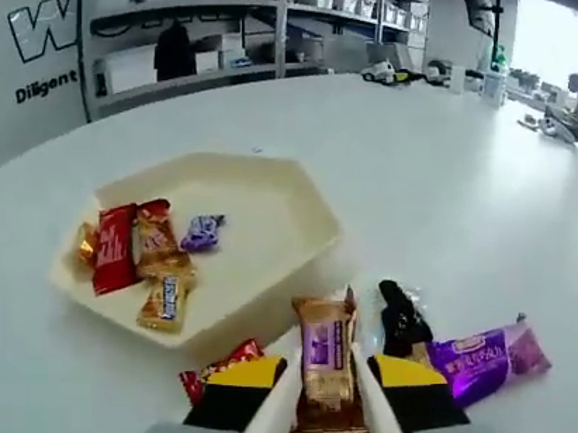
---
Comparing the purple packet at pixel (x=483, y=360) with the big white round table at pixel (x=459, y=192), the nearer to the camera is the purple packet.
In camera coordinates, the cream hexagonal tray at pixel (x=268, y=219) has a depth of 22.5 cm.
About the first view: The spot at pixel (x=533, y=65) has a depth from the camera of 310.2 cm.
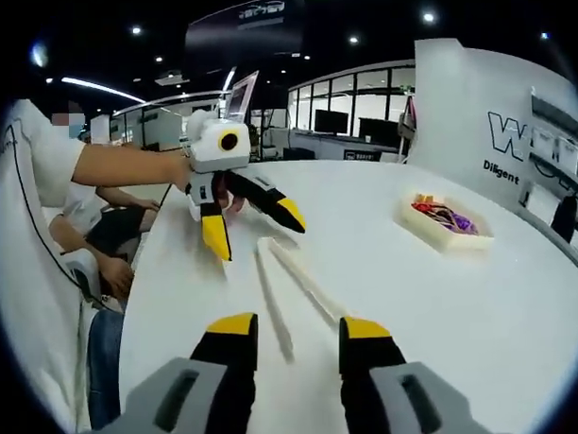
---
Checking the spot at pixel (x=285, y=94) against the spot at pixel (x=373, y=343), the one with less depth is the spot at pixel (x=373, y=343).
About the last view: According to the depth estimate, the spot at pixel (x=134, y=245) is 71.8 cm from the camera.
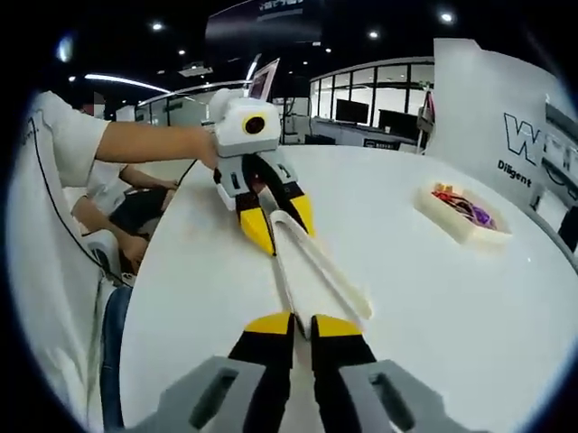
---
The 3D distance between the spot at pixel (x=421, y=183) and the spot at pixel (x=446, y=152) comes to 229.2 cm.
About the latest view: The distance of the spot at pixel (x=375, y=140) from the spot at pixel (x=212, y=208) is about 210.0 cm.
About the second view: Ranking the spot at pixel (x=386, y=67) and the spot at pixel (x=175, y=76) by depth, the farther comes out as the spot at pixel (x=175, y=76).
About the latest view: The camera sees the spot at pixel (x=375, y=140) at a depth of 184.5 cm.
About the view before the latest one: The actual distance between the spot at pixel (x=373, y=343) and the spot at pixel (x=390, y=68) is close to 420.4 cm.
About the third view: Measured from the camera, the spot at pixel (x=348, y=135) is 203.0 cm away.
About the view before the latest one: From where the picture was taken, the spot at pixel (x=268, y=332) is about 13.0 cm away.
